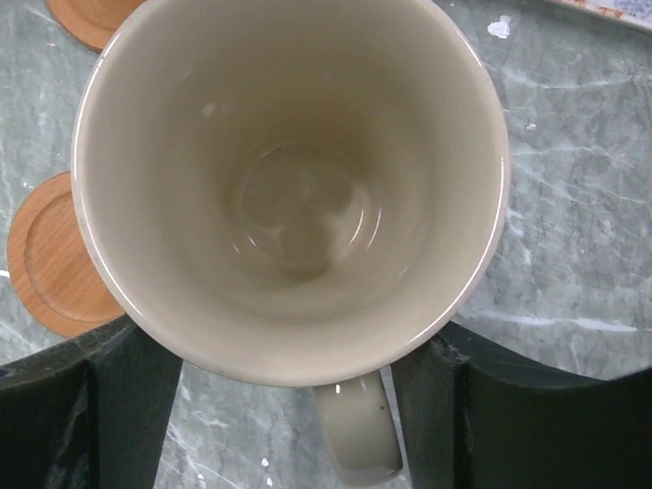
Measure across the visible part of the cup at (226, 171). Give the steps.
Actual span: about 8.6 cm
Endpoints: (80, 108), (477, 281)
Span in the image = sqrt((477 - 80)^2 + (281 - 108)^2) = 433 px
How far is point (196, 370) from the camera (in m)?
0.234
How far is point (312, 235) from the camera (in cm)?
15.2
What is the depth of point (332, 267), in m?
0.150
